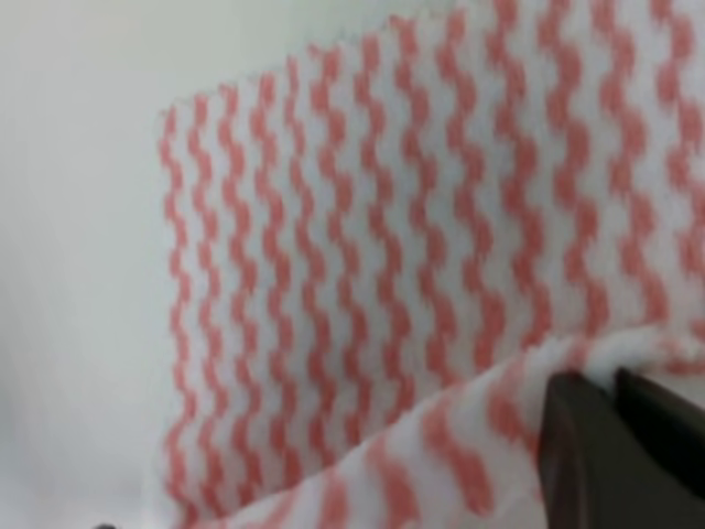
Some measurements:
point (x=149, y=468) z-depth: 10.1 inches
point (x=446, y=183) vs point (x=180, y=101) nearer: point (x=446, y=183)
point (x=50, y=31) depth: 12.1 inches
